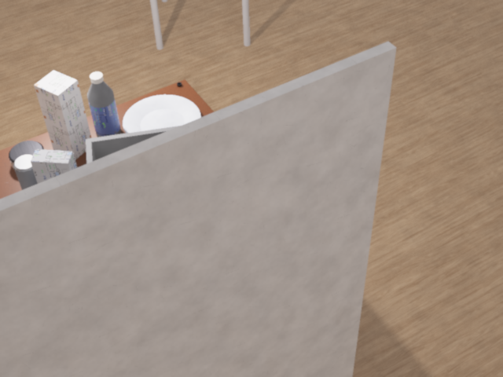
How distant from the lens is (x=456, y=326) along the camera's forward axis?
224.0 cm

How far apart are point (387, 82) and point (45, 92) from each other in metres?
0.86

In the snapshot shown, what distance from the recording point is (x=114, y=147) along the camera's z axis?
5.656 feet

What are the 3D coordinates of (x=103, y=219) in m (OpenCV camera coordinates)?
(-0.207, 0.043, 1.049)

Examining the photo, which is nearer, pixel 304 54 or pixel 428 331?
pixel 428 331

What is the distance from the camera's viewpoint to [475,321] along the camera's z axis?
2.25 metres

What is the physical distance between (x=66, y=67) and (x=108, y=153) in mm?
1584

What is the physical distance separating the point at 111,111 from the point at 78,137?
99 millimetres

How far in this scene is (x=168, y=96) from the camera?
196.9 cm

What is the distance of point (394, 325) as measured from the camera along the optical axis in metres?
2.25

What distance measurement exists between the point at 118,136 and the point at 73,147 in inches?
6.29

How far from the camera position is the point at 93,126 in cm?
191.9

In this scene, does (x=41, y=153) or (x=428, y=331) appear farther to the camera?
(x=428, y=331)

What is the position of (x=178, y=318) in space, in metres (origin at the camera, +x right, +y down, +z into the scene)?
(-0.127, 0.226, 1.300)

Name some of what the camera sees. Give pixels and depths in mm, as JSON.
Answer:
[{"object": "plate", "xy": [159, 113], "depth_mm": 1942}, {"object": "bottle", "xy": [103, 107], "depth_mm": 1803}]

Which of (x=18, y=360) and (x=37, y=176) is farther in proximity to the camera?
(x=37, y=176)

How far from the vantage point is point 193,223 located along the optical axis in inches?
45.68

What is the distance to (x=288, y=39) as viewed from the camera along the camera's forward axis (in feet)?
10.78
